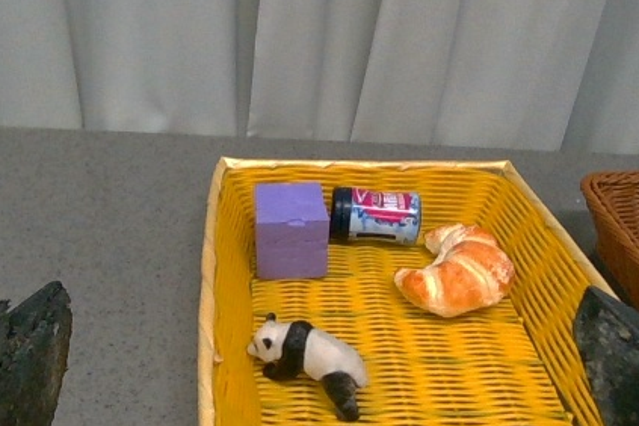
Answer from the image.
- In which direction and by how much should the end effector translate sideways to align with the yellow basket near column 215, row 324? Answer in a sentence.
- Lining my fingers up with the yellow basket near column 215, row 324 takes a sideways move of 4.0 cm to the left.
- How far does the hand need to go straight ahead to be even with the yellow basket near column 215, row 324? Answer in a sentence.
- Along the tool axis, the yellow basket near column 215, row 324 sits beyond the tool tip by 21.2 cm.
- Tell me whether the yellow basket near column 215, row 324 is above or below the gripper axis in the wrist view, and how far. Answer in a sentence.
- In the gripper frame, the vertical correction needed to align with the yellow basket near column 215, row 324 is 19.6 cm down.
